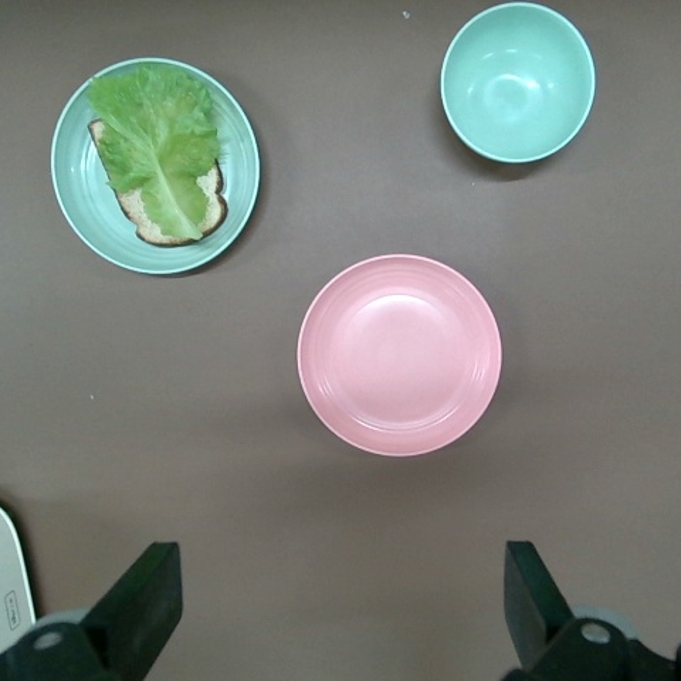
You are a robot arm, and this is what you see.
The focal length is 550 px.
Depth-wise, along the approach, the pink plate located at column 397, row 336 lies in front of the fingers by 39 cm.
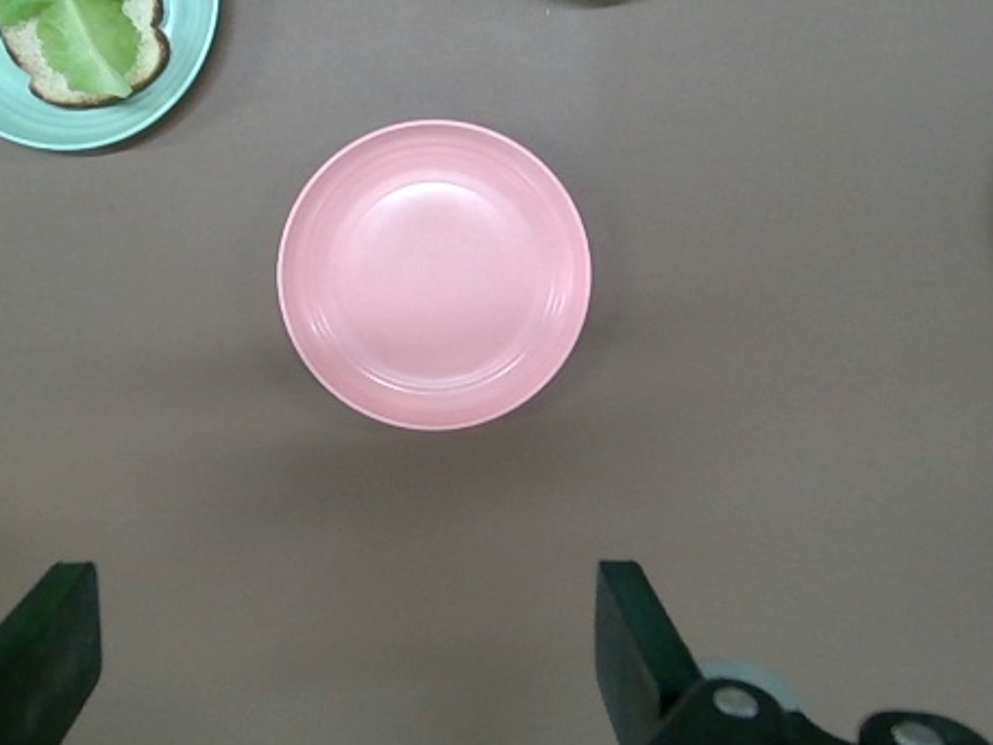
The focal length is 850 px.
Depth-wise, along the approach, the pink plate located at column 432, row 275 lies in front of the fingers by 39 cm.
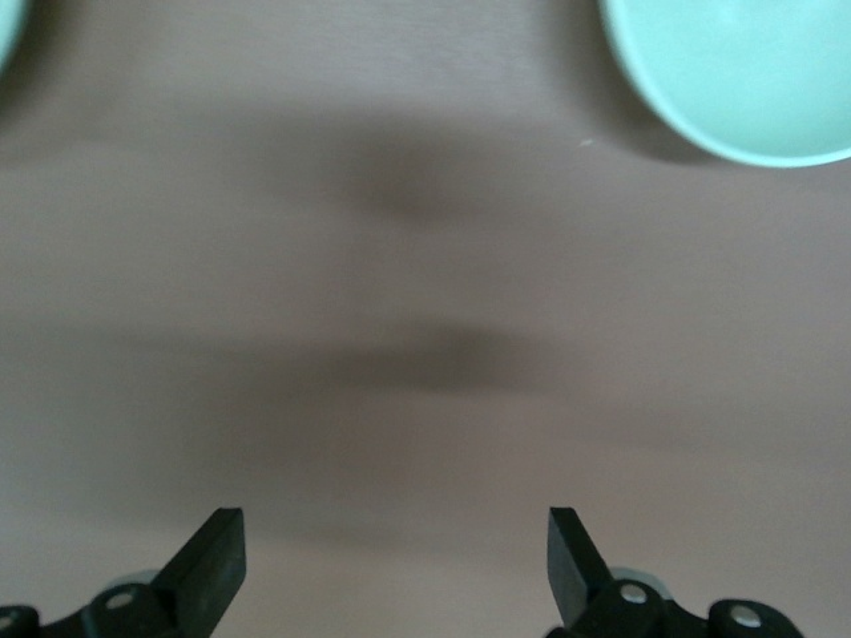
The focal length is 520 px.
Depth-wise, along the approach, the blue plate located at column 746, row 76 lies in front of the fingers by 4 cm.
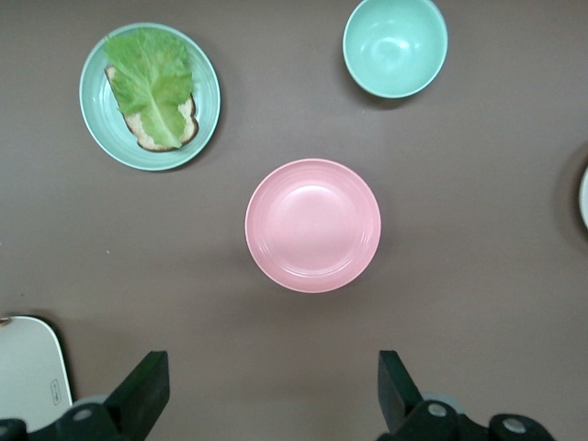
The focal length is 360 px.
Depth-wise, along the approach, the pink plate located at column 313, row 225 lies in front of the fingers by 38 cm.
